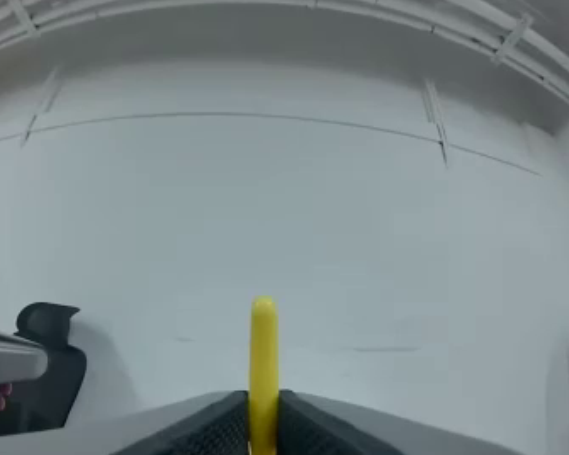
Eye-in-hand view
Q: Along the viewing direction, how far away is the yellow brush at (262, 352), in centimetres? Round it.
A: Roughly 9 centimetres
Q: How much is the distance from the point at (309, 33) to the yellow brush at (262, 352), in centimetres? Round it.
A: Roughly 217 centimetres
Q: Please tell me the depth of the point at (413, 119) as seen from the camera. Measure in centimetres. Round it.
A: Roughly 146 centimetres
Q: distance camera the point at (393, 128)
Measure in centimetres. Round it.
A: Roughly 141 centimetres
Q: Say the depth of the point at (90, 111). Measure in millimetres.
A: Roughly 1277 millimetres
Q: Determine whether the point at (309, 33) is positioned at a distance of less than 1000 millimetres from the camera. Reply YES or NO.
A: NO
